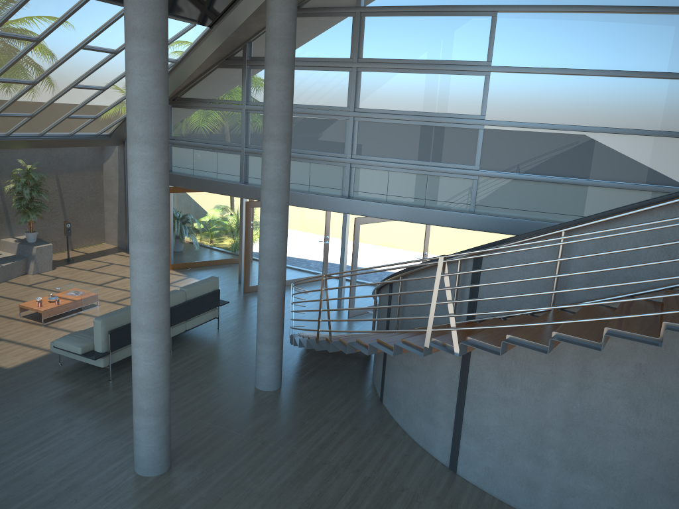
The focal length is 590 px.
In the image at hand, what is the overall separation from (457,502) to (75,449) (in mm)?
4258

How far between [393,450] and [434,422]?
2.02 feet

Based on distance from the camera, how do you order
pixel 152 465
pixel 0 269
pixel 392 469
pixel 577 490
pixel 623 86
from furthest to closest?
pixel 0 269 → pixel 623 86 → pixel 392 469 → pixel 152 465 → pixel 577 490

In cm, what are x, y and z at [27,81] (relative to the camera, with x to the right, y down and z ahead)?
(-527, -293, 994)

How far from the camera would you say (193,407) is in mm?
7707

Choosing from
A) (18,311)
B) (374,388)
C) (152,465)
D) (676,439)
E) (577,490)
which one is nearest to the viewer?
(676,439)

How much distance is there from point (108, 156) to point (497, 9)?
10.5 metres

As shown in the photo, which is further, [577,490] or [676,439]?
[577,490]

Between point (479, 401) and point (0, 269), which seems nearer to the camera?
point (479, 401)

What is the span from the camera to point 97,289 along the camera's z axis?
1108 centimetres

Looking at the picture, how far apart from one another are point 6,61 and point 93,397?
5.38 metres

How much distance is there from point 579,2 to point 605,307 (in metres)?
6.54

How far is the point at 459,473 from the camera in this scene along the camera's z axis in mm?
6575

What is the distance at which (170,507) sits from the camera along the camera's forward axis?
18.9ft

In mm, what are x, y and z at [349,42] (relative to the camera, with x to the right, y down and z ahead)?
(179, -3967, 10976)

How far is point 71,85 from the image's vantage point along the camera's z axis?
10729 mm

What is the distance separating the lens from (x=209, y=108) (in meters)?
12.9

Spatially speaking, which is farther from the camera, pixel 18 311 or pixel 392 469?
pixel 18 311

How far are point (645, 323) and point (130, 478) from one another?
203 inches

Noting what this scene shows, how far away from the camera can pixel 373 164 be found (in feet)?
36.6

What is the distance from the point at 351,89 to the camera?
11068 millimetres

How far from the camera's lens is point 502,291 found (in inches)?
232

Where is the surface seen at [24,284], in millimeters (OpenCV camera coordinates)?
(-6546, 626, 12209)
